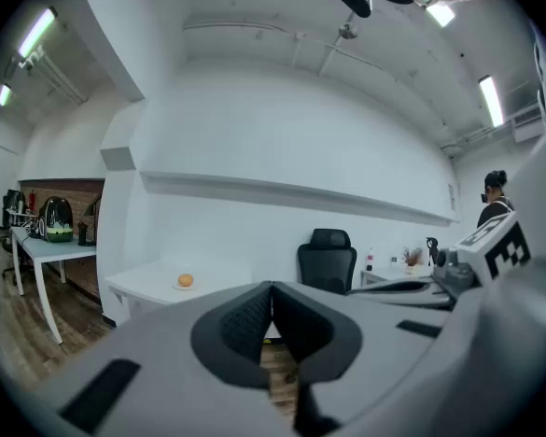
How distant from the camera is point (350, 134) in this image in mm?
1231

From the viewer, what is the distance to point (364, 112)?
131.5cm

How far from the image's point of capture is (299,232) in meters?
1.242

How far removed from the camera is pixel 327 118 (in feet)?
3.918

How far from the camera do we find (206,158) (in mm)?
993

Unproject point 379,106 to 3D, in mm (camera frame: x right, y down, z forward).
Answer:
(1540, -1600, 1392)

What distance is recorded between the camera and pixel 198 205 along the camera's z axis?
3.659 feet

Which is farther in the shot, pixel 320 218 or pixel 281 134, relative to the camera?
pixel 320 218

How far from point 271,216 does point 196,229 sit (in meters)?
0.646

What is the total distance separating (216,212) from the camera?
44.76 inches

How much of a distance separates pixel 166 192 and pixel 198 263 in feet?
2.256

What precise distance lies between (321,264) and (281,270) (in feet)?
1.152

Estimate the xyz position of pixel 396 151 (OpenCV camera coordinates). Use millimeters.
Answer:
(1596, -851, 1358)

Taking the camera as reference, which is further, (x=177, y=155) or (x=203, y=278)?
(x=177, y=155)

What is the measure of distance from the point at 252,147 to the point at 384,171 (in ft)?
4.684

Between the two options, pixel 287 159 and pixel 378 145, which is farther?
pixel 378 145

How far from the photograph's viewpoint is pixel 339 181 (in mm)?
1163

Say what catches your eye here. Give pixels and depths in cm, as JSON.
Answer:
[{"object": "food", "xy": [186, 279], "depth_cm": 67.2}]
